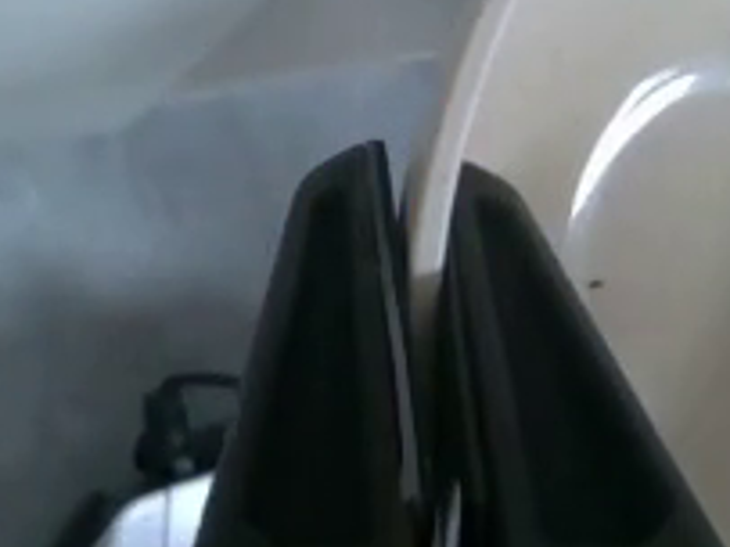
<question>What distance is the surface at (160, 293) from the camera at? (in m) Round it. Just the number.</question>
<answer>0.83</answer>
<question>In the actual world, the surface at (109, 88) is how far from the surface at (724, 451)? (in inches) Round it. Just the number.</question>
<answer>20</answer>
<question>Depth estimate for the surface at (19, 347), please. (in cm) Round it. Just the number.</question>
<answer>79</answer>
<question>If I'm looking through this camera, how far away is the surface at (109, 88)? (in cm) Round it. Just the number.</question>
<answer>62</answer>
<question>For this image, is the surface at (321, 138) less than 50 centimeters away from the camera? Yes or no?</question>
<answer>No.</answer>
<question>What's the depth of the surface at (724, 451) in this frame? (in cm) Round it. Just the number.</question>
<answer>16</answer>
